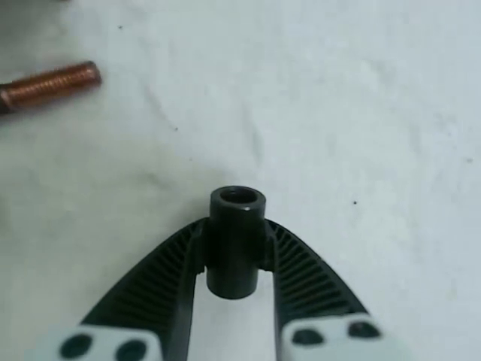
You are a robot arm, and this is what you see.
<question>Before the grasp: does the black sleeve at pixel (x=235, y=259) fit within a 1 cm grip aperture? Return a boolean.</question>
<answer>false</answer>
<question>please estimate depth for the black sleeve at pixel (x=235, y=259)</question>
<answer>12.2 cm from the camera.</answer>
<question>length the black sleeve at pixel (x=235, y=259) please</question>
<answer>Approximately 4.3 cm.</answer>
